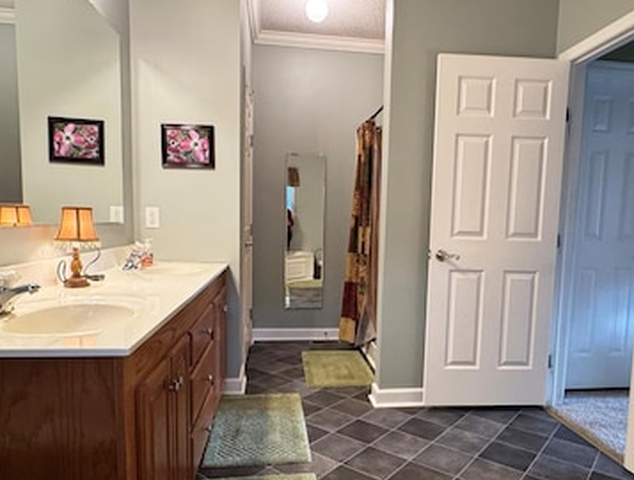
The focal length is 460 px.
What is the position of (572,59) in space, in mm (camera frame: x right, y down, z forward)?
(1456, -1008, 2558)

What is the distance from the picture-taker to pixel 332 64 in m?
4.32

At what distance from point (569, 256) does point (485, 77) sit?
1177 millimetres

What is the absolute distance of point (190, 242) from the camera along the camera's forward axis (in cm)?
286

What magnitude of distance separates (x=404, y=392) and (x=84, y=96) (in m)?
2.29

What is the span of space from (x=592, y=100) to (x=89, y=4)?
2861 millimetres

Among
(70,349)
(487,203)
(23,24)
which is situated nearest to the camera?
(70,349)

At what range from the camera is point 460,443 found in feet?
7.40

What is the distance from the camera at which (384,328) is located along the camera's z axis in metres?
2.73

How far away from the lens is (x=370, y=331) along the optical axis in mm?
3746

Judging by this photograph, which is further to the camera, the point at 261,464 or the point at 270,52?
the point at 270,52

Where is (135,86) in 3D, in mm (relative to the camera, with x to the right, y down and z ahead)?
(-1028, -871, 2813)

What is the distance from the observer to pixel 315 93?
4307mm

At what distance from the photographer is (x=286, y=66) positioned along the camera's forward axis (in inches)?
169

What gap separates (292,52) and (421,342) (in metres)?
2.90

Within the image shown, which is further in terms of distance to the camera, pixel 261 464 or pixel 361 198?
pixel 361 198

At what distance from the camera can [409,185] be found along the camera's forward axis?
2721 mm

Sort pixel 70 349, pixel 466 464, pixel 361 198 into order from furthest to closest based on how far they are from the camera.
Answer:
pixel 361 198, pixel 466 464, pixel 70 349

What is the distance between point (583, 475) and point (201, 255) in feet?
7.71

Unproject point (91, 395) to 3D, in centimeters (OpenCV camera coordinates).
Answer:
(-50, 35, 104)

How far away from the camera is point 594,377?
9.68 ft

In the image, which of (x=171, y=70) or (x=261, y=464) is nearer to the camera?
(x=261, y=464)

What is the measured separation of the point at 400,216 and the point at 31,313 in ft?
6.26
